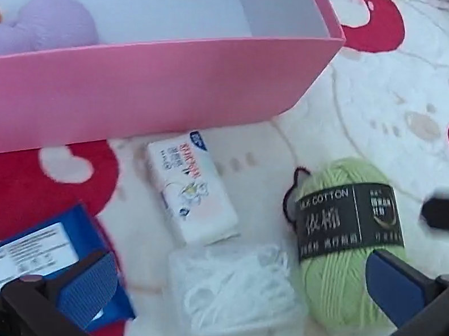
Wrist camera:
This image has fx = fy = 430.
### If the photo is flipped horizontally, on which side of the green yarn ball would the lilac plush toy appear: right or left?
right

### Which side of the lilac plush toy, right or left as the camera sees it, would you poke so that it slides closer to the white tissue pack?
left

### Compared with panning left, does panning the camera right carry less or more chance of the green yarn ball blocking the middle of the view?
more

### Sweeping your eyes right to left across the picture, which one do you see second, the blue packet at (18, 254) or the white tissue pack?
the blue packet

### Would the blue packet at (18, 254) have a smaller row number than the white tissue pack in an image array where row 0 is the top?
no

